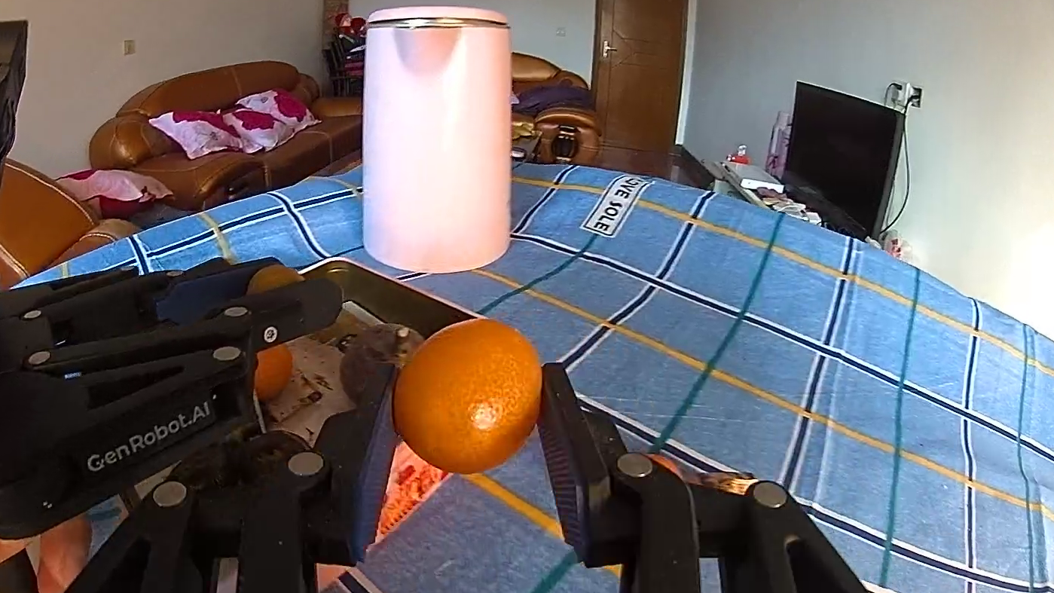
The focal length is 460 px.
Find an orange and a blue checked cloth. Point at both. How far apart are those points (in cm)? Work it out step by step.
Orange: pixel (465, 398), depth ~ 10.0 cm
Blue checked cloth: pixel (737, 337), depth ~ 29.8 cm
Offset across the image ~ 20.5 cm
Depth offset = 29.8 - 10.0 = 19.8 cm
Total distance = sqrt(offset across the image**2 + depth offset**2) = sqrt(20.5**2 + 19.8**2) = 28.5 cm
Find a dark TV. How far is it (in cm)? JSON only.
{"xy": [842, 157], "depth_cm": 126.4}
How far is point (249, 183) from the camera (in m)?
2.008
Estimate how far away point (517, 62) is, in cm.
361.0
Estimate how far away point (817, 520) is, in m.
0.153
